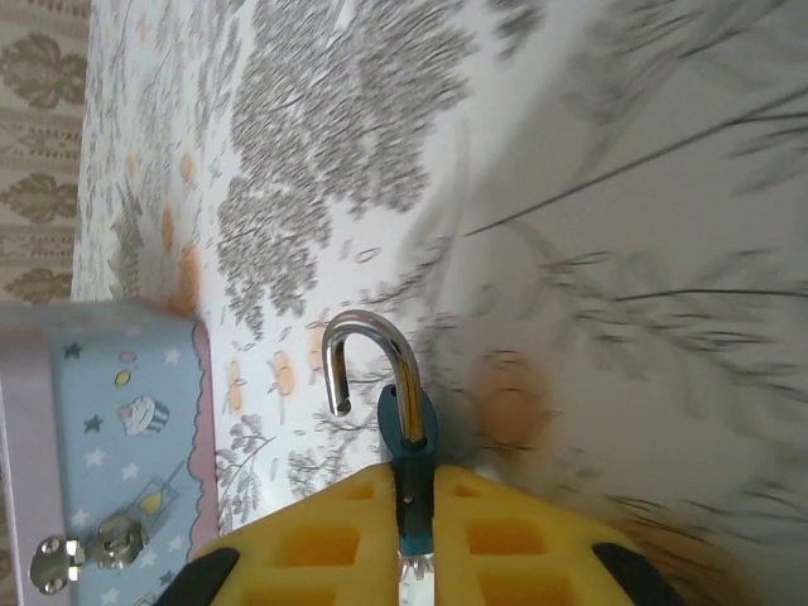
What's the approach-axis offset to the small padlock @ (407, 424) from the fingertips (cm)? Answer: 0.7 cm
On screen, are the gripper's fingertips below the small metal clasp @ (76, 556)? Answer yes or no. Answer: no
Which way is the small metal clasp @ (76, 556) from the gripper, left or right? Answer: left
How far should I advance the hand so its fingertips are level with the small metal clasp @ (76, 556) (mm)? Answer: 62 mm
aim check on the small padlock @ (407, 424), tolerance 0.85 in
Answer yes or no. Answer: yes
